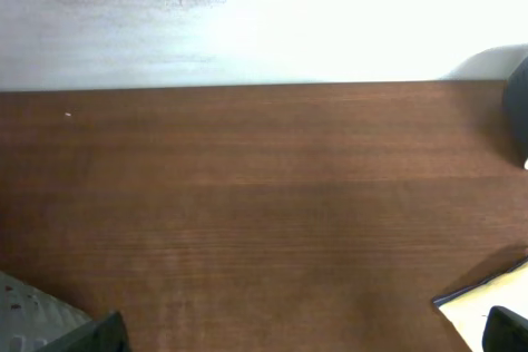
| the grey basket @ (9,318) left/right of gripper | left |
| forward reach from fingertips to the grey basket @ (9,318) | 93 millimeters |
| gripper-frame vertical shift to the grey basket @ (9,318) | 87 millimeters down |
